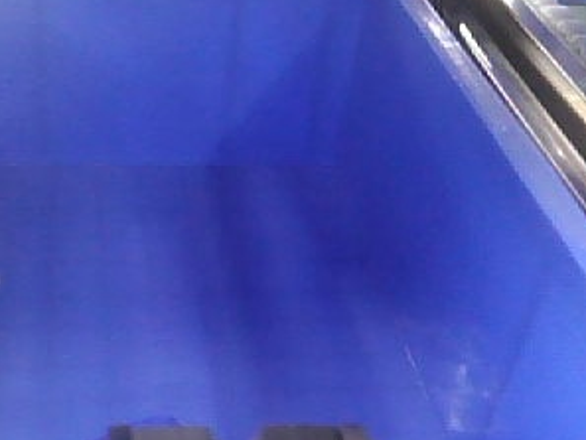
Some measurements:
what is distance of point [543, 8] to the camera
Its depth is about 100 centimetres.
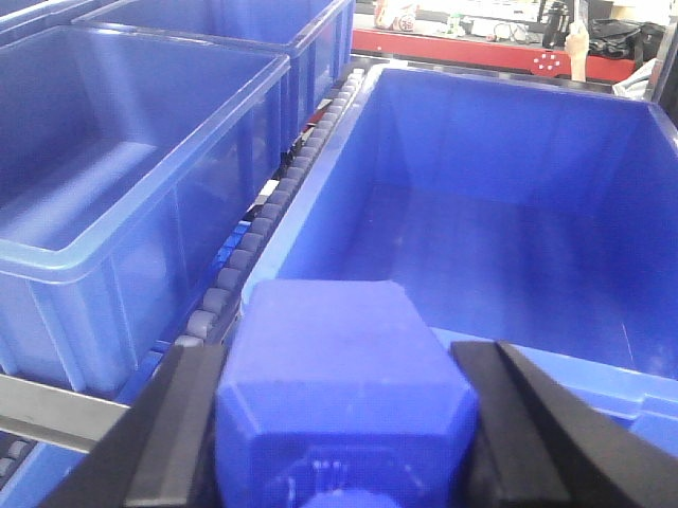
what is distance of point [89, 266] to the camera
Its depth is about 35 centimetres.
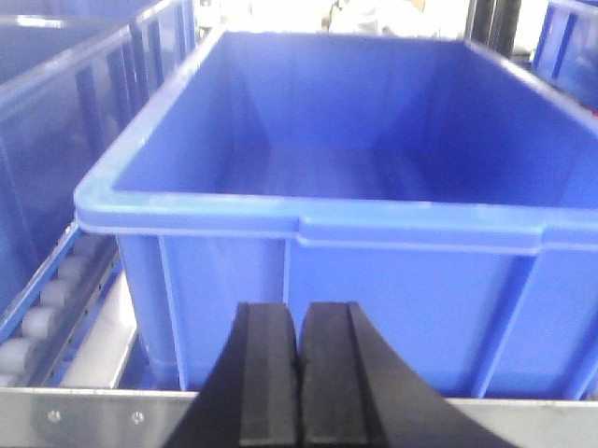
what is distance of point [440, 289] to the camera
Its depth is about 27 centimetres.
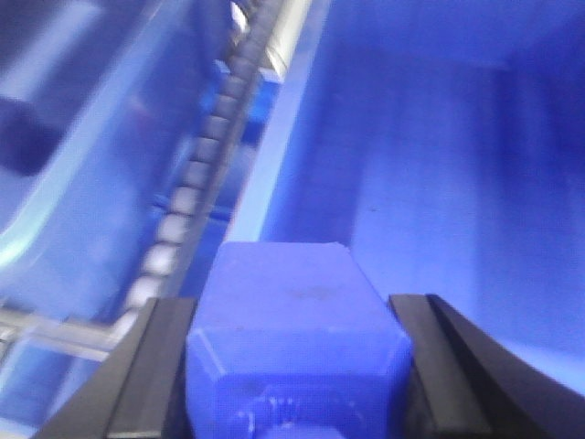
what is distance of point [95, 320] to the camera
Its depth is about 40 centimetres.
